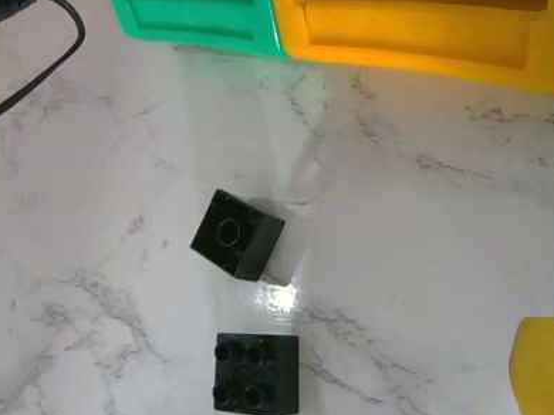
If the gripper moves 94 millimetres in the direction it points, is it still short of the yellow container seen at (x=355, y=3), or not? Yes or no?
Yes.

Tell me how to nudge the arm so it's aiming right at the yellow container seen at (x=355, y=3). A rough figure will do. Write numbers in words.
Forty-seven millimetres to the right, twenty-four millimetres up.

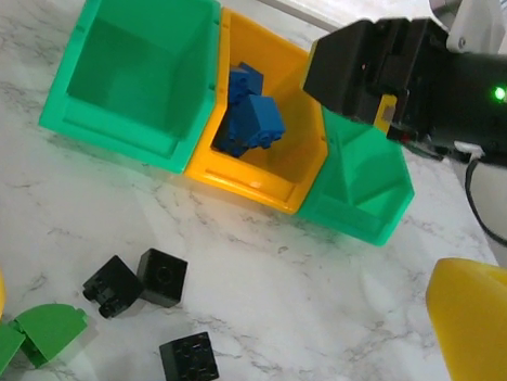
If the gripper moves 140 millimetres in the direction it points, is it still short of the yellow-orange bin seen at (x=275, y=177), or not? Yes or no?
Yes.

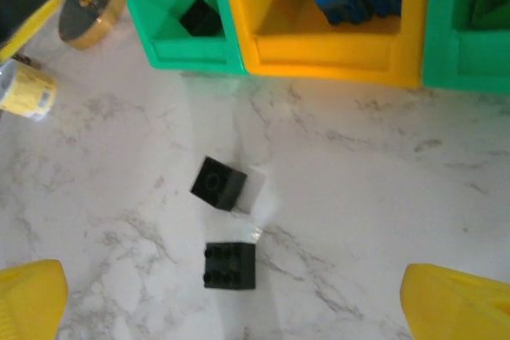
If the gripper moves 80 millimetres in the direction it points, is it still short of the yellow container seen at (x=287, y=36), or not? Yes or no?
Yes.

